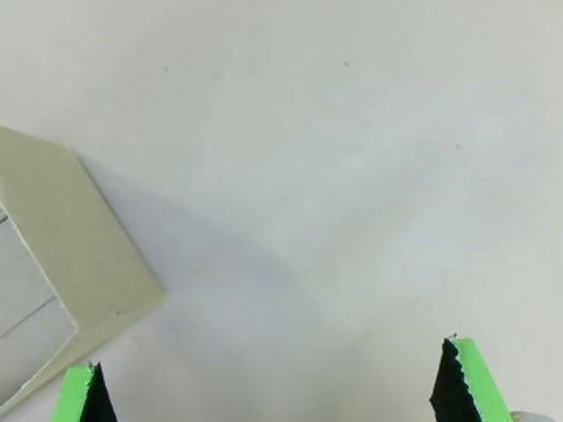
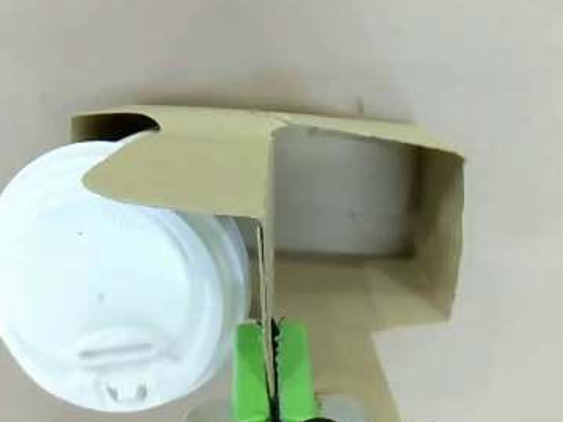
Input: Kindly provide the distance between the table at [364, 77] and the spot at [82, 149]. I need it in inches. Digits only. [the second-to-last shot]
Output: 5.2
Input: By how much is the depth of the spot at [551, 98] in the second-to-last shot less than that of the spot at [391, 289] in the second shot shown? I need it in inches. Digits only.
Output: 3.7
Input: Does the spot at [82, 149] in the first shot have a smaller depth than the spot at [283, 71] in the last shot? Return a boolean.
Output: true
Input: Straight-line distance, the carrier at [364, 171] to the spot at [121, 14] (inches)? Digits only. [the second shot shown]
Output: 7.0
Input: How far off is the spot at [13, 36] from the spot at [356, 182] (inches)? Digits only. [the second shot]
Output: 9.3
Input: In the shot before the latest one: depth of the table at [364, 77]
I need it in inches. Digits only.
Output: 9.5
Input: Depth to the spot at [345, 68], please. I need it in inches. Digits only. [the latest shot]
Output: 13.1
